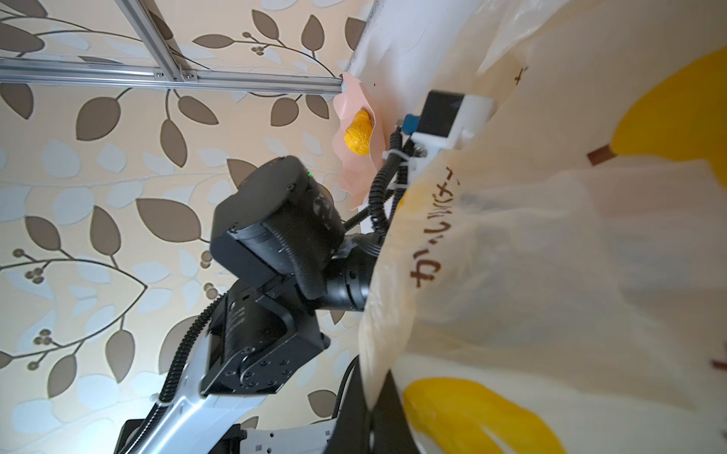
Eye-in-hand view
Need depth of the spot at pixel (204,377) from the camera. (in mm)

202

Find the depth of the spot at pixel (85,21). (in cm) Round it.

49

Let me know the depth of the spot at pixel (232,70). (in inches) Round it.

28

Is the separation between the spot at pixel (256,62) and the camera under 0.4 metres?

No

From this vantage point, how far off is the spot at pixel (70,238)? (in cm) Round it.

60

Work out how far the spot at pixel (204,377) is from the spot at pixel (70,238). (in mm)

702

